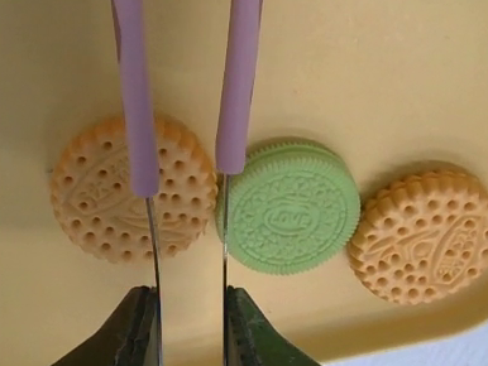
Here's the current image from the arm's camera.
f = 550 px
- Rotate the picture so its right edge becomes the top. Is the brown pastry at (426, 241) now below or above the green macaron?
= above
- In 'from the camera, the green macaron is on the ___ of the brown pastry', which option is incorrect, right or left?
= right
